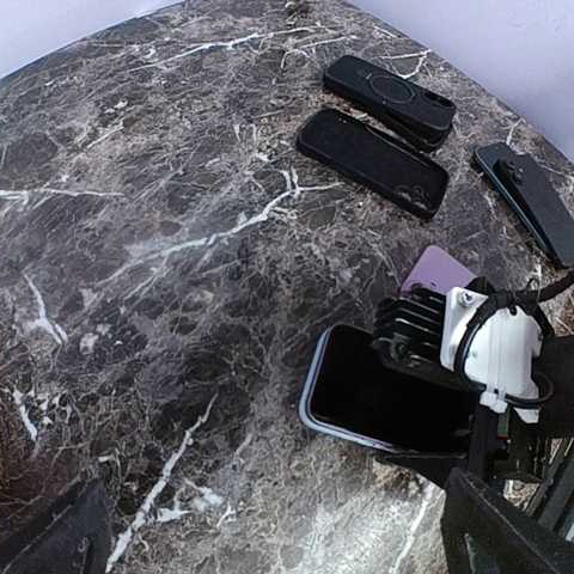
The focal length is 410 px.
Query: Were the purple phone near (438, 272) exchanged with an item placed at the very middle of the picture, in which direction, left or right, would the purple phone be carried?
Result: left
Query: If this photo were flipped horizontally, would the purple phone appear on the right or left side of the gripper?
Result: left
